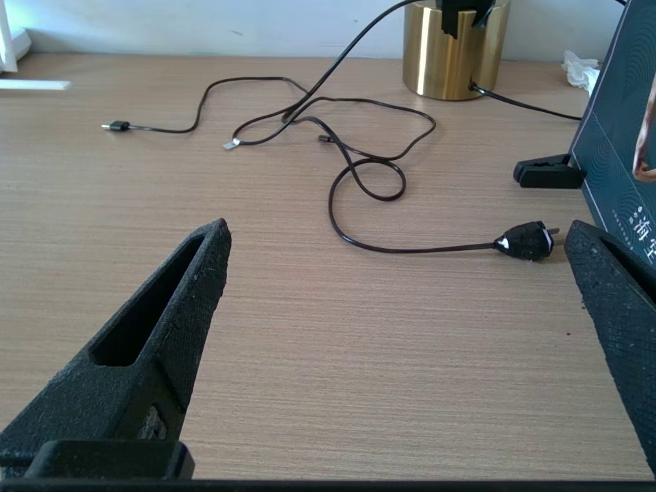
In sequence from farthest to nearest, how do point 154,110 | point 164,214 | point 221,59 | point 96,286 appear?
point 221,59, point 154,110, point 164,214, point 96,286

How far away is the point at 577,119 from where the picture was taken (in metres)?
0.470

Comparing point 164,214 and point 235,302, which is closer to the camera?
point 235,302

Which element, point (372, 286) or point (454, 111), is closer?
point (372, 286)

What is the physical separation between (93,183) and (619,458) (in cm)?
49.5

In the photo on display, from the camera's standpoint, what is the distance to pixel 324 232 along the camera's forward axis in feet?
1.257

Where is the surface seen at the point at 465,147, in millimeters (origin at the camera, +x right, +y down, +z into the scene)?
(145, -103, 452)

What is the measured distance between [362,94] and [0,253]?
0.406 m

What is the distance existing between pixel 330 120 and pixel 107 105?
0.282 m

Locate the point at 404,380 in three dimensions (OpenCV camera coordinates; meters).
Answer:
(0.050, 0.088, 0.283)

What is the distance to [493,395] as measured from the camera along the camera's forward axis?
0.270 metres

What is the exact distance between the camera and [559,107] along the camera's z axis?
49.3 centimetres

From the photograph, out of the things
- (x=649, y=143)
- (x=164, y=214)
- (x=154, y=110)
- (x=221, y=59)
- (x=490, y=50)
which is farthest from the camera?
(x=221, y=59)

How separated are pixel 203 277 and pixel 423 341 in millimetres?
231

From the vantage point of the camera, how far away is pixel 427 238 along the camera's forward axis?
370 millimetres

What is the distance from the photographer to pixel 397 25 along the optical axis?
57.9cm

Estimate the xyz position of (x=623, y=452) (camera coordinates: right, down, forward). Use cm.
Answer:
(17.2, 12.0, 23.9)

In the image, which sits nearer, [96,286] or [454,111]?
[96,286]

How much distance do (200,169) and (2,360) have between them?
23.0 cm

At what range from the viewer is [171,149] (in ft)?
1.604

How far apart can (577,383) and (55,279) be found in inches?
15.80

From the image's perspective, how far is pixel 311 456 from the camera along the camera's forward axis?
10.06 inches

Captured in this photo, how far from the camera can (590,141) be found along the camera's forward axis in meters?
0.380
